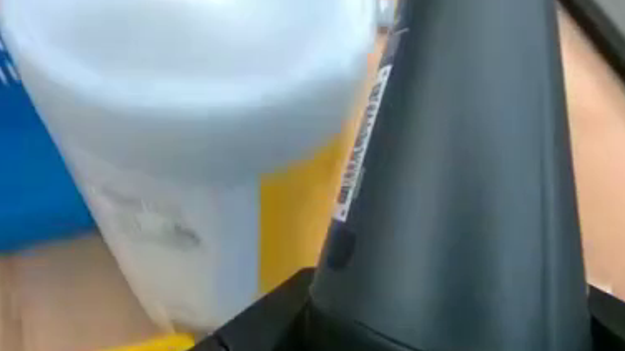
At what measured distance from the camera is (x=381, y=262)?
0.07 metres

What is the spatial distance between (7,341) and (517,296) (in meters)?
0.31

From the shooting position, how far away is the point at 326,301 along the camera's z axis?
7.5 cm

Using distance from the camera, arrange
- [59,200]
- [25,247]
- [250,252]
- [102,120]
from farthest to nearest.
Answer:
[25,247]
[59,200]
[250,252]
[102,120]

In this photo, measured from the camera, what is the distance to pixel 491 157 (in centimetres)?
6.7

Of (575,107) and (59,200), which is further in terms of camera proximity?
(575,107)

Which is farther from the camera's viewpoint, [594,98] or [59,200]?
[594,98]

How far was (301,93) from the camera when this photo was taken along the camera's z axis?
0.459ft

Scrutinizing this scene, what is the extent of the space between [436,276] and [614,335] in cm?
2.7

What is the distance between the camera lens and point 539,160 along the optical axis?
0.07m

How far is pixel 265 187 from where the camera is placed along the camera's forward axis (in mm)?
160

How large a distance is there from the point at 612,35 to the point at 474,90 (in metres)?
0.48

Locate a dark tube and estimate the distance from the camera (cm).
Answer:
(459, 110), 6.9 cm

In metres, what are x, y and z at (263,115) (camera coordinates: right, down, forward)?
(-0.012, -0.015, 0.138)

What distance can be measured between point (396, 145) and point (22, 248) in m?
0.32

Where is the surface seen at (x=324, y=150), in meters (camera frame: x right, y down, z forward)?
(0.004, -0.007, 0.163)

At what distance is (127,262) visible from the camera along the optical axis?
0.23 metres

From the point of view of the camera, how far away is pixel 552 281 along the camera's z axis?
6.4 cm
